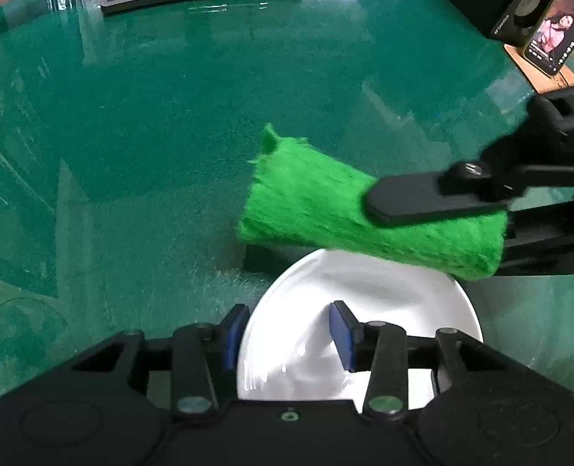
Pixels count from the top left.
[request] What's the distance from my viewpoint to the point at x=65, y=296?
[reply] 161 millimetres
[request] What's the distance from my viewpoint to the point at x=419, y=195?
[reply] 103 millimetres
[request] What's the distance from my viewpoint to the point at x=54, y=138?
[reply] 194 millimetres
[request] What's the distance from my viewpoint to the point at x=113, y=260?
[reply] 173 millimetres
